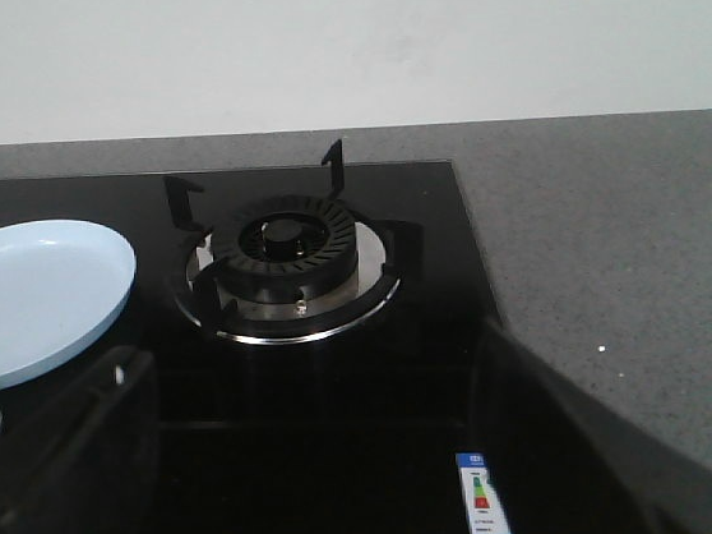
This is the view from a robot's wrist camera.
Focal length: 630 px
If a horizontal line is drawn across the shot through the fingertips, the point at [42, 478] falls below it.
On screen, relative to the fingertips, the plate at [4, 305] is higher.
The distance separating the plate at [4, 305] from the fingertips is 41 centimeters.
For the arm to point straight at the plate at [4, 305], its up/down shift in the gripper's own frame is 15 centimeters down.
